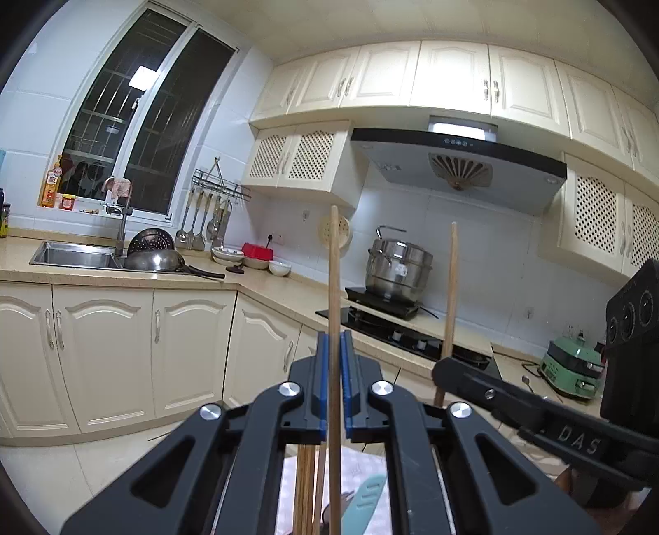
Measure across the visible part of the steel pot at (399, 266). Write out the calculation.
Physical size ≈ 27.0 cm
Opposite edges: (369, 255), (428, 275)
Apparent size = sqrt((428 - 369)^2 + (275 - 255)^2) = 62 px
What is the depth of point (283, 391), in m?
0.078
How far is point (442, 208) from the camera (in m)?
1.252
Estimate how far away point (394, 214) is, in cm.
138.6
